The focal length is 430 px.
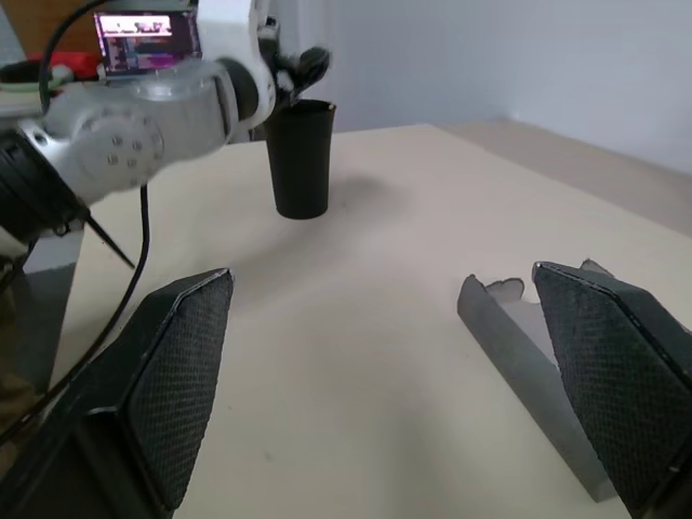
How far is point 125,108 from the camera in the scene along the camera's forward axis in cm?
24.7

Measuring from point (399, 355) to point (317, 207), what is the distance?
0.227m

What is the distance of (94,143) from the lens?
0.785 feet

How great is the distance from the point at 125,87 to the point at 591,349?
28.3cm

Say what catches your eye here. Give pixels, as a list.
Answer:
- dark cup (302, 158)

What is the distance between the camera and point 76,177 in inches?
9.46

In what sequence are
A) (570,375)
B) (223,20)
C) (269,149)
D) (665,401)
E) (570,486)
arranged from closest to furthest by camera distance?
(665,401) < (570,375) < (570,486) < (223,20) < (269,149)

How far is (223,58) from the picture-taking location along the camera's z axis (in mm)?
308

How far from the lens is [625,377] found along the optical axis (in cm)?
6.8

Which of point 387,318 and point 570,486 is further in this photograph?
point 387,318

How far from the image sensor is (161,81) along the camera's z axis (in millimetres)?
266

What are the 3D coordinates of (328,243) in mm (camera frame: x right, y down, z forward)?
(-13, -15, 431)

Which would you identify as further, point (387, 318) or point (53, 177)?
point (387, 318)

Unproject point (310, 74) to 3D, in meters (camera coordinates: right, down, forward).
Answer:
(-0.027, -0.165, 0.379)

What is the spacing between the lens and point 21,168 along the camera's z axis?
225 millimetres

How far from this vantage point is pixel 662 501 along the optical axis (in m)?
0.062
